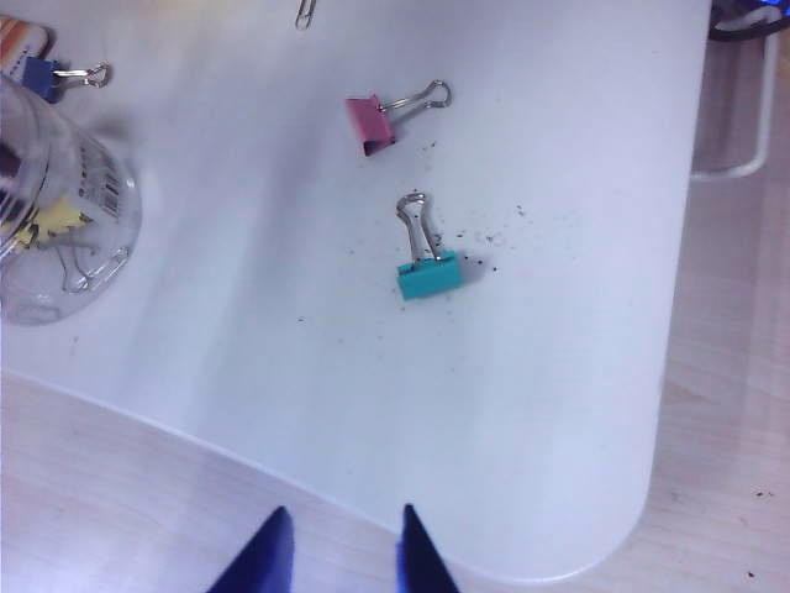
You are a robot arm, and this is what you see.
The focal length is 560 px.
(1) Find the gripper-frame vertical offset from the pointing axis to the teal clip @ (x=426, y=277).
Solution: Down: 0.032 meters.
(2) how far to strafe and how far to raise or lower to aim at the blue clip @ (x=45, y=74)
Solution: Left: 0.194 meters, up: 0.023 meters.
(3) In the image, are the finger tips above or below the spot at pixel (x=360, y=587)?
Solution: Above.
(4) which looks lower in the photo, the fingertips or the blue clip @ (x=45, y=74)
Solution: The fingertips.
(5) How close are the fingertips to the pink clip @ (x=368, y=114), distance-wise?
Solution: 0.206 meters.
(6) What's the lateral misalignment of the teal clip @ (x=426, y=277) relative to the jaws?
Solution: Right: 0.016 meters.
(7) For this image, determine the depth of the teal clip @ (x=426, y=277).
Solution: 0.229 meters.
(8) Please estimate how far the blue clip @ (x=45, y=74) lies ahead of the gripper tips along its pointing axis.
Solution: 0.262 meters.
